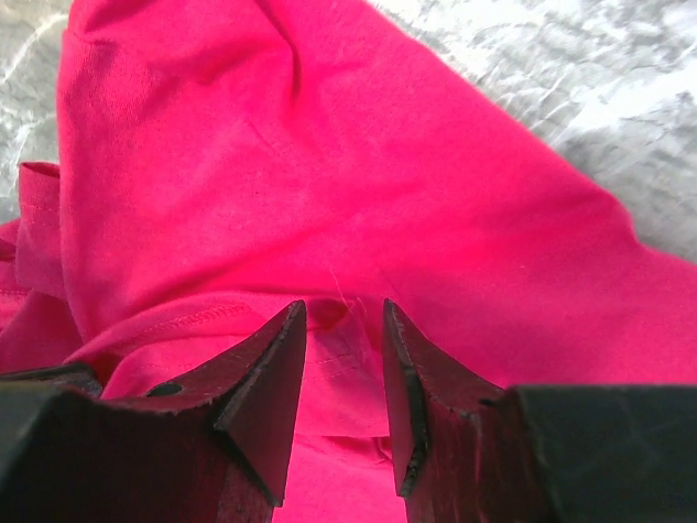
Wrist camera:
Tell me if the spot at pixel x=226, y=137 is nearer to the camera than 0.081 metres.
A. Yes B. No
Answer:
B
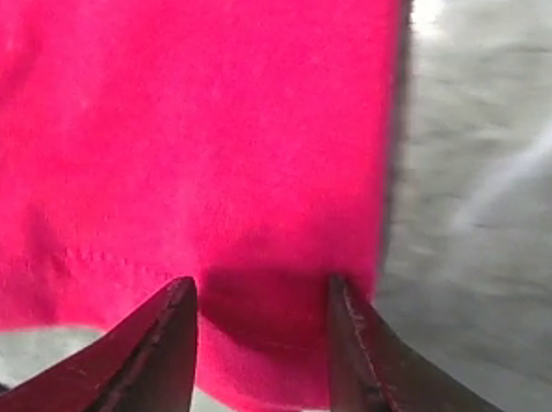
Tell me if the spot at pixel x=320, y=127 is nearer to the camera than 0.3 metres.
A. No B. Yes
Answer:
B
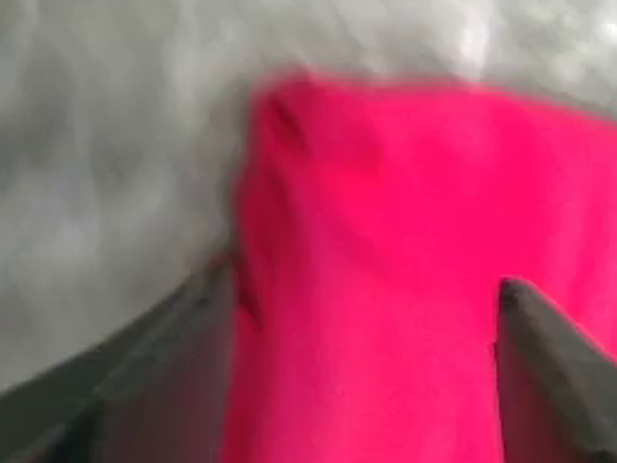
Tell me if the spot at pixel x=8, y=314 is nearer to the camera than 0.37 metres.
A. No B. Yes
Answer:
B
